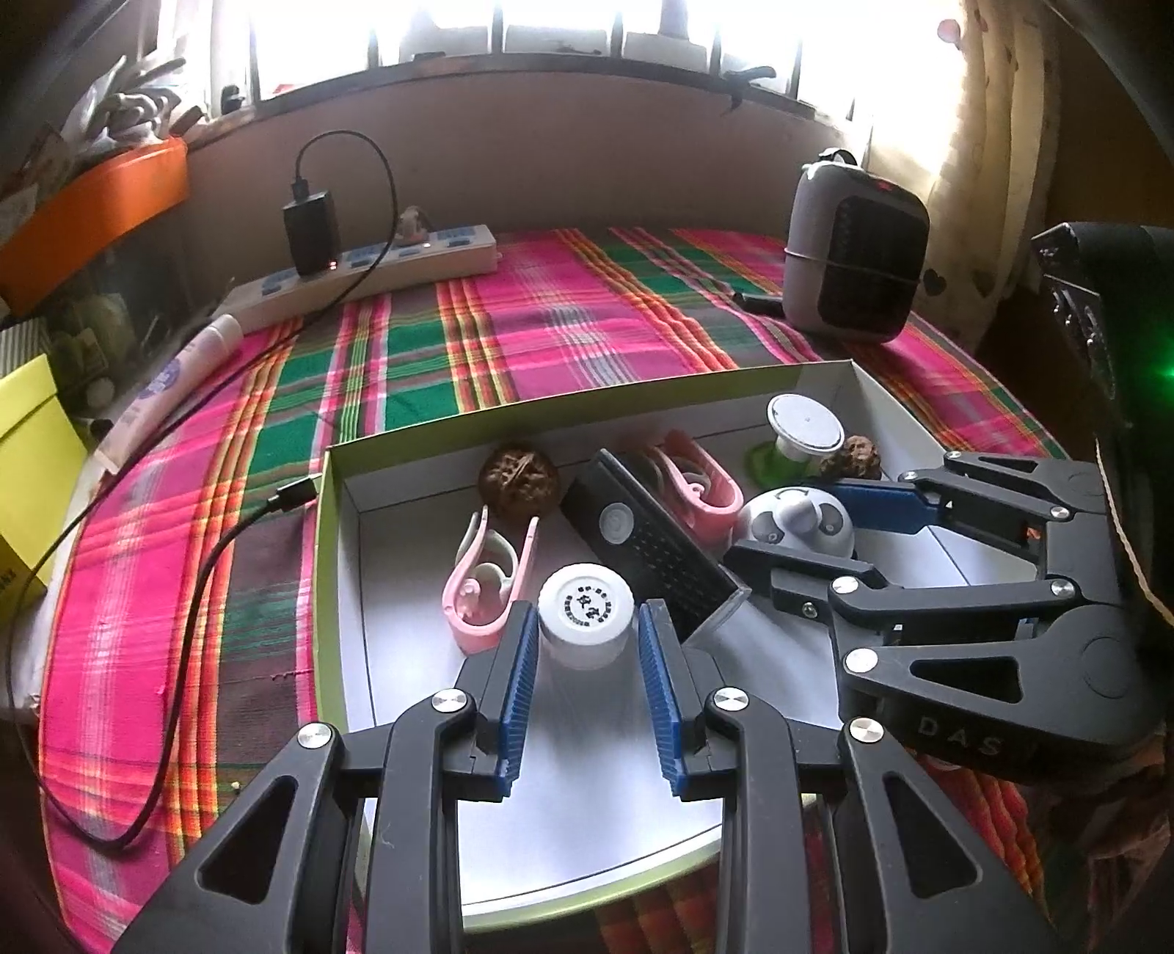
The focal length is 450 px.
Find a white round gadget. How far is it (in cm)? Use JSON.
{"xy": [585, 601], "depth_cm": 12.4}
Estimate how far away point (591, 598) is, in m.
0.125
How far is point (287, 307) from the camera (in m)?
0.283
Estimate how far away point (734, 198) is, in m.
0.498
